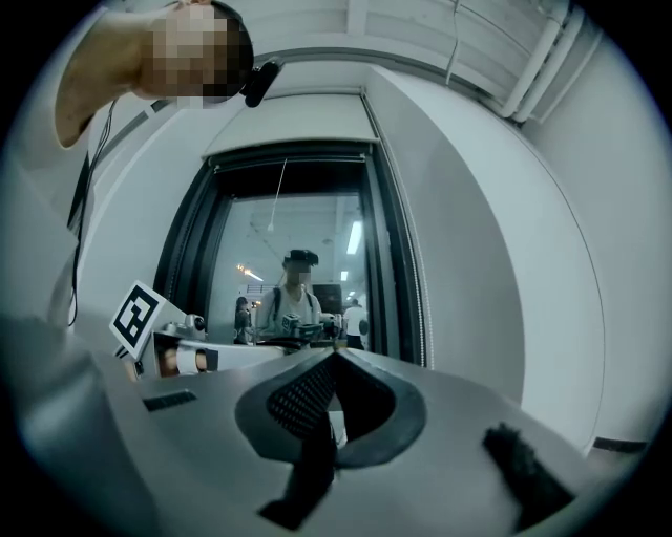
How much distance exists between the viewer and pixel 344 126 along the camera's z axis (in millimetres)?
535

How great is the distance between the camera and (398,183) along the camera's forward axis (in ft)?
1.450

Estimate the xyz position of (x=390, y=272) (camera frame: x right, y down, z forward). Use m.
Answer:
(0.133, 0.011, 0.392)

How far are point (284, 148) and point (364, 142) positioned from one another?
314mm

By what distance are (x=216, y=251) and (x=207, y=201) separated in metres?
0.210

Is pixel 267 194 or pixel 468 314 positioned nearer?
pixel 468 314

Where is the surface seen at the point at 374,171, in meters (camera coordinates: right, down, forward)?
(0.131, -0.346, 0.509)

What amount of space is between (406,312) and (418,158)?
1.219 ft

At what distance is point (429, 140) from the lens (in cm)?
25.8

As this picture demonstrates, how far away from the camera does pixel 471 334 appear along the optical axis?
18.4 centimetres

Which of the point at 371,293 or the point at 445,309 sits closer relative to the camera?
the point at 445,309

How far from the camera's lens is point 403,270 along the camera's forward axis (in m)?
0.362

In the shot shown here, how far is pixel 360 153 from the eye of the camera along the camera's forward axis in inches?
21.10

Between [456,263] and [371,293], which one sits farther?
[371,293]

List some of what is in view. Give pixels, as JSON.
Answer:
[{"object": "cord", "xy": [420, 305]}]

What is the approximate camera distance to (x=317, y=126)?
527 mm

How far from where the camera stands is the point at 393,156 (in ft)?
1.514

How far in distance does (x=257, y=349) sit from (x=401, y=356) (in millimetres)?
333
